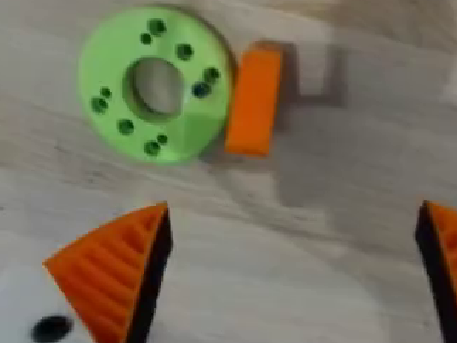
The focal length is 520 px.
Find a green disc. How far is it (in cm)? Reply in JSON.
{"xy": [149, 31], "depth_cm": 28.2}
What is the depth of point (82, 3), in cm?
29.6
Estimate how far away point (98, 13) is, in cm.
29.8
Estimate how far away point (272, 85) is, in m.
0.25
